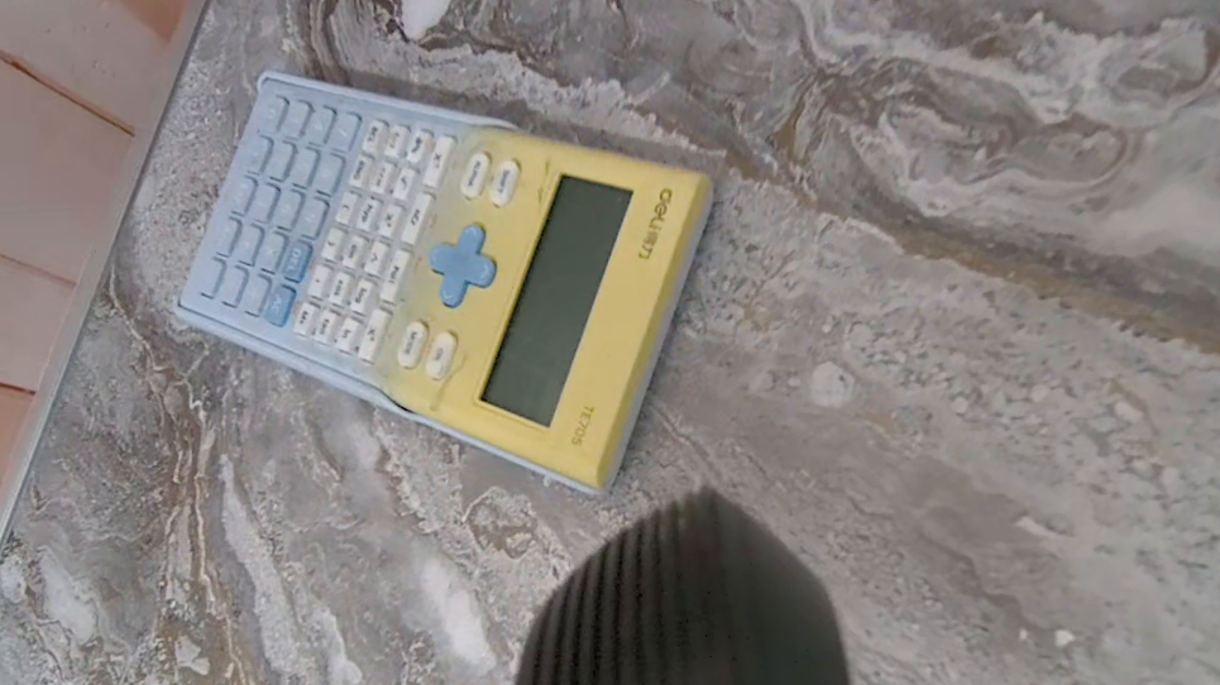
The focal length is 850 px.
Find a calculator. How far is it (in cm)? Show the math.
Position in the image: (453, 262)
Edges: (389, 405), (495, 120)
Size in pixels = sqrt((495 - 389)^2 + (405 - 120)^2) = 304 px
Actual size ≈ 7.8 cm
Distance = focal length * actual size / size in pixels = 850 * 7.8 / 304 = 21.8 cm
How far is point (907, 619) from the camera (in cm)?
18.3
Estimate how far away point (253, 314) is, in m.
0.251
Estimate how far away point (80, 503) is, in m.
0.288
